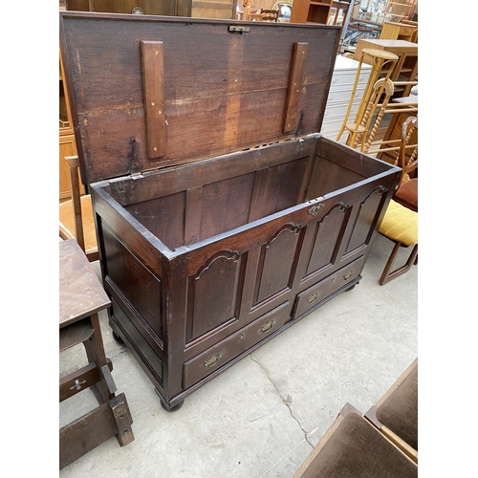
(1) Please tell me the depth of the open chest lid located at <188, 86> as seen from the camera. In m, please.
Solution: 2.284 metres.
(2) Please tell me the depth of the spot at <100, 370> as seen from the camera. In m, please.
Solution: 2.054 metres.
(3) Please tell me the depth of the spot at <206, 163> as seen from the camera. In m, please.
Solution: 2.571 metres.
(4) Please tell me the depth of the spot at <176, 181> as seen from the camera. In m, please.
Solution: 2.477 metres.
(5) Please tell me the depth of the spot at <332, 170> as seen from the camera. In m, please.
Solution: 3.052 metres.
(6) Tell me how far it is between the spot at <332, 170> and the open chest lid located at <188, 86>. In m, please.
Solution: Best guess: 1.165 metres.
